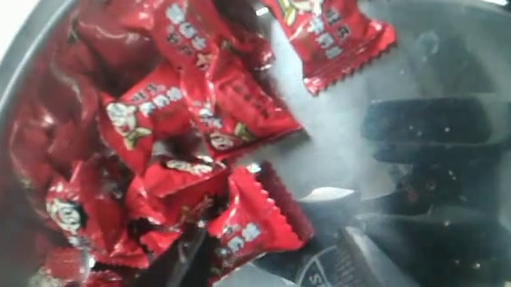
[request] Forward distance along the tool axis, fingertips to the red candy @ <262, 221>?
[reply] 0.006m
[request] sideways offset the red candy @ <262, 221> vs gripper
[reply] 0.004m left
[request] In the wrist image, what vertical offset does the red candy @ <262, 221> have from the end effector's pointing axis?
[reply] 0.009m up
